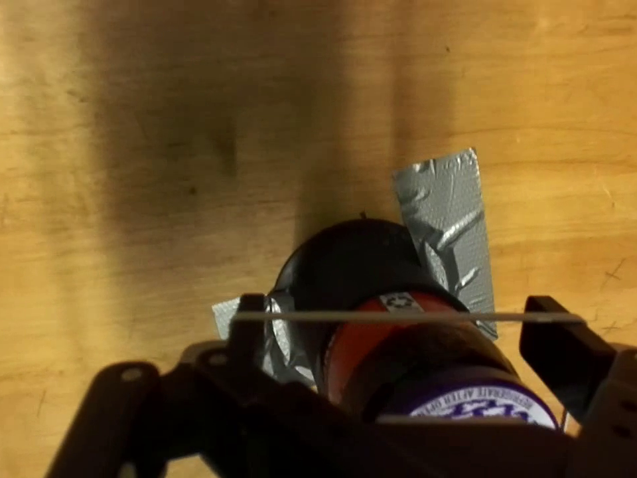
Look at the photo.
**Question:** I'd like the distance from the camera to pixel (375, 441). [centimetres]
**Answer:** 7.9 cm.

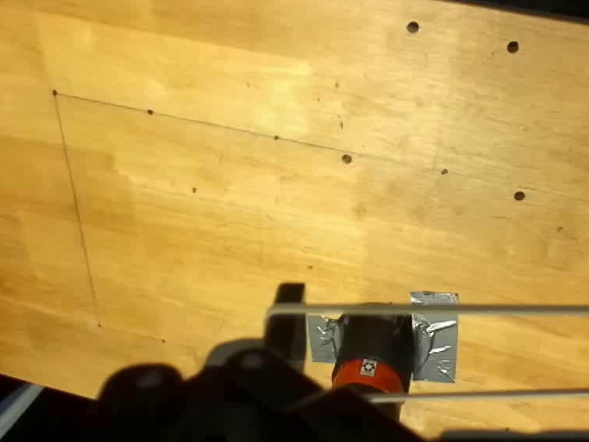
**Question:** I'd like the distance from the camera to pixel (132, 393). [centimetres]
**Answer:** 10.2 cm.

